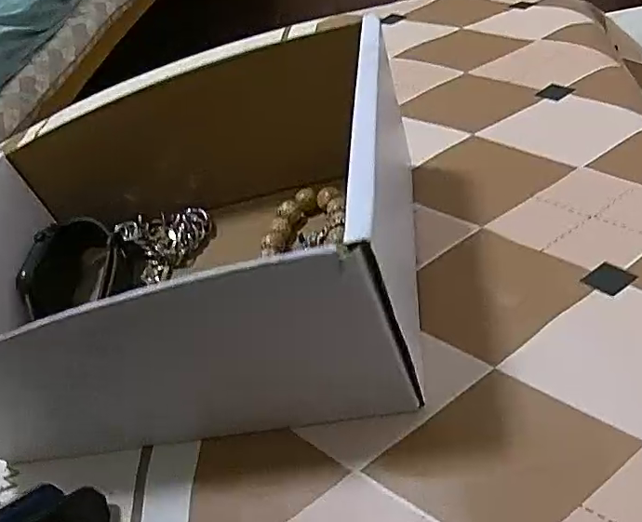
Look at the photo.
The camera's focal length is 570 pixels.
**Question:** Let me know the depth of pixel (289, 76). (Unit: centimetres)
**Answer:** The camera is 21.2 cm from pixel (289, 76).

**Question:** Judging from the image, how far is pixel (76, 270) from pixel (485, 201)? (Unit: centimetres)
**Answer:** roughly 18.6 cm

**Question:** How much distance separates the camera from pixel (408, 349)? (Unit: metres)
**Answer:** Around 0.144 m.

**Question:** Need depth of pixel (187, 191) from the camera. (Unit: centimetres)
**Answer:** Somewhere near 25.4 cm.

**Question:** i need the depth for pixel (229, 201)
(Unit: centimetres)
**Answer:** About 25.6 cm.

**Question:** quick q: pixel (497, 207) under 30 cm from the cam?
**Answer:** yes

